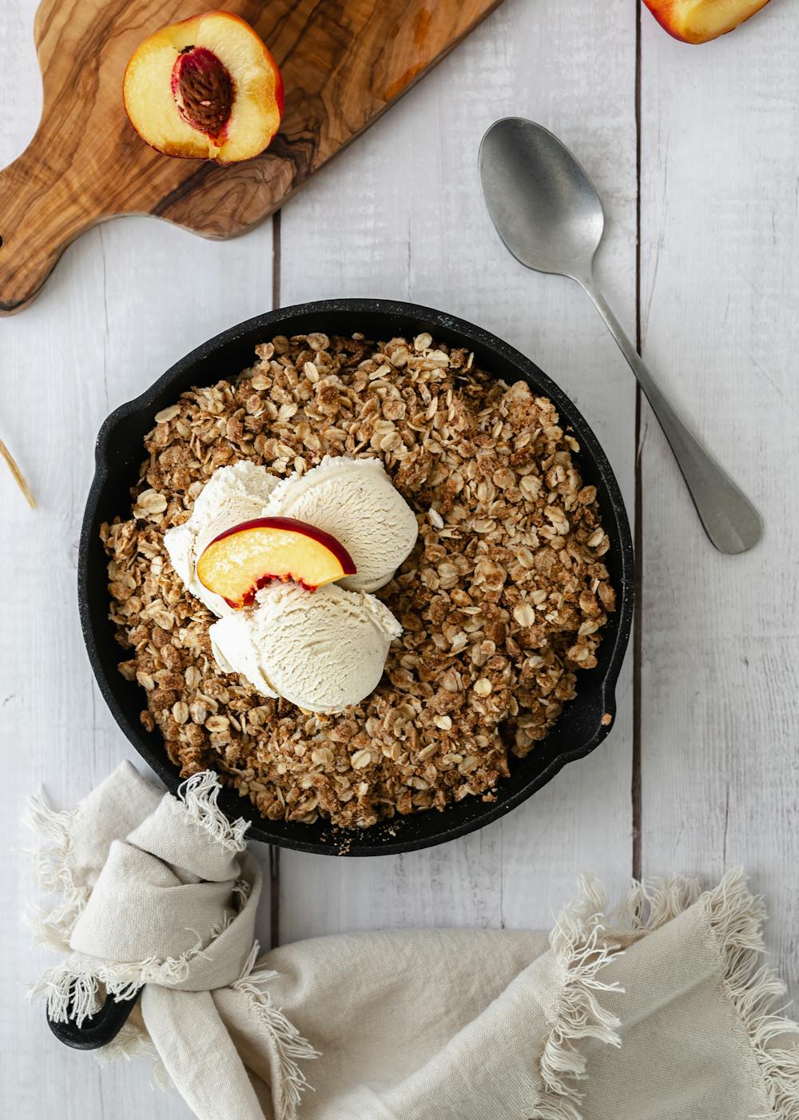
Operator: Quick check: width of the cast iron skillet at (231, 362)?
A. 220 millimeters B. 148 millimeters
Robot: A.
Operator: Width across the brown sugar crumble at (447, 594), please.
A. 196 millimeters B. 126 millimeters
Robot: A.
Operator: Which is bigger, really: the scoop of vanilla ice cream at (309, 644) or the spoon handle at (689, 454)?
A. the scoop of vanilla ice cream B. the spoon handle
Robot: B.
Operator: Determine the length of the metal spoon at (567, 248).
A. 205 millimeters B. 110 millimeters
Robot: A.
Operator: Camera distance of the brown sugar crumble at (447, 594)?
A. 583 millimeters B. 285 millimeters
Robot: A.
